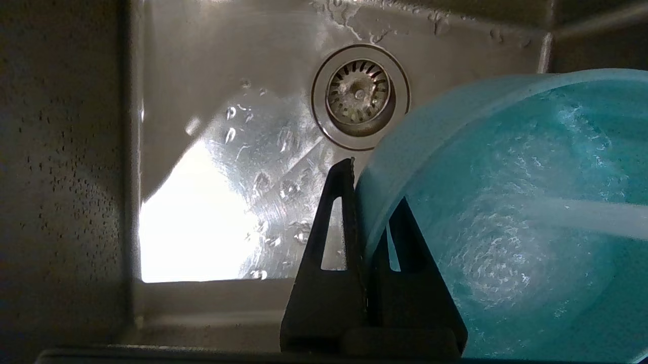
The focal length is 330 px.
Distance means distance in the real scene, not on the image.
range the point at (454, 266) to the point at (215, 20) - 30.5 centimetres
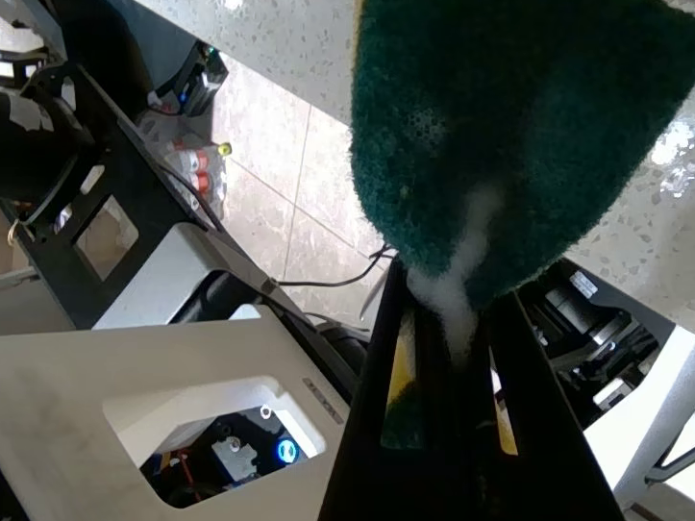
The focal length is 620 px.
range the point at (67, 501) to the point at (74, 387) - 5.9 centimetres
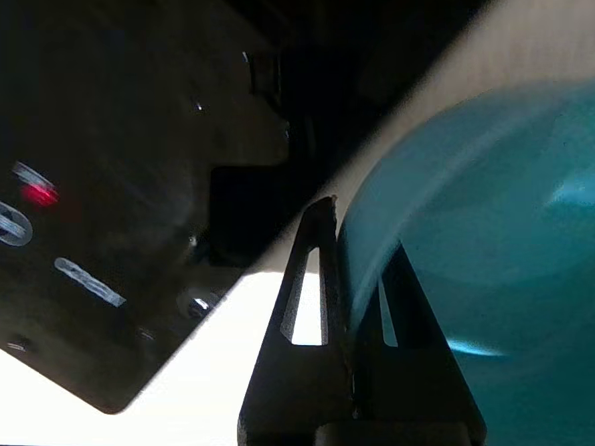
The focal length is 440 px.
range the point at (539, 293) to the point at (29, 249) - 17.4 centimetres
